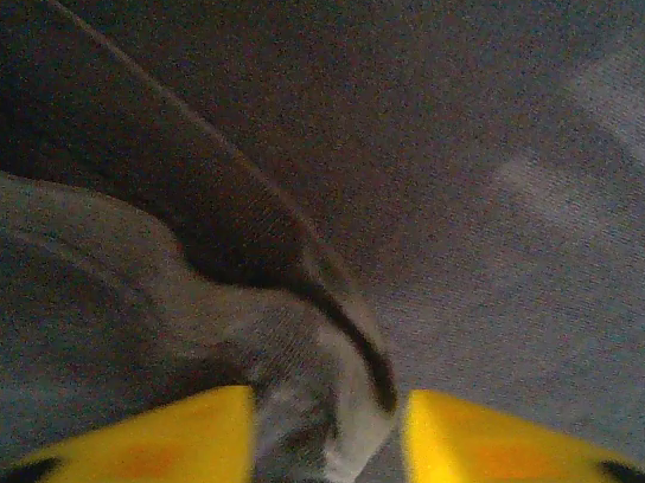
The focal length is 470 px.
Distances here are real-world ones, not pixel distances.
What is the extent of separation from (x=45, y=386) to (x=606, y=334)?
151mm

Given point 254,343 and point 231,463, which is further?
point 254,343

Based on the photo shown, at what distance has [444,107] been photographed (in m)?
0.106

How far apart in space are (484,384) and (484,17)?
3.79 inches

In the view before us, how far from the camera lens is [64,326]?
0.097 metres

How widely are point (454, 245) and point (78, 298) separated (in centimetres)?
8.7

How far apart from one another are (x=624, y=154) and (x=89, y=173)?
130 millimetres

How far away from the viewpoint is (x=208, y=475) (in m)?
0.065

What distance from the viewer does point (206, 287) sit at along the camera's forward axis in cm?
10.2

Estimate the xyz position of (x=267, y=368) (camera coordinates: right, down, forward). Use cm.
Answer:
(-1.2, 2.9, 10.6)

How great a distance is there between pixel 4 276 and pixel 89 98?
0.039m

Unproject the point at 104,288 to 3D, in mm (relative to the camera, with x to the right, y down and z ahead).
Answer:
(-46, 10, 98)

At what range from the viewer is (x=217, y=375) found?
0.105 metres

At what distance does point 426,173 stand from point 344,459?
2.89 inches

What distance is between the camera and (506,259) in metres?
0.123

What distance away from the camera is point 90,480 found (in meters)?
0.060

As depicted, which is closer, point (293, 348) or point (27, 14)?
point (27, 14)

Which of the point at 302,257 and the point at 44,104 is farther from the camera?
the point at 302,257

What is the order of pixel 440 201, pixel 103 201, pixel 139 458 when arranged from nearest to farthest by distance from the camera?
pixel 139 458 → pixel 103 201 → pixel 440 201

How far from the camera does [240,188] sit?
0.325ft

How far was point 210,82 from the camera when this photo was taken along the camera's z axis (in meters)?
0.092

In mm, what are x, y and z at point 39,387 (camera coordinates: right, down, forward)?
(-60, 31, 99)

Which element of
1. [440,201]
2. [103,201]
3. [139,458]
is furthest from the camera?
[440,201]
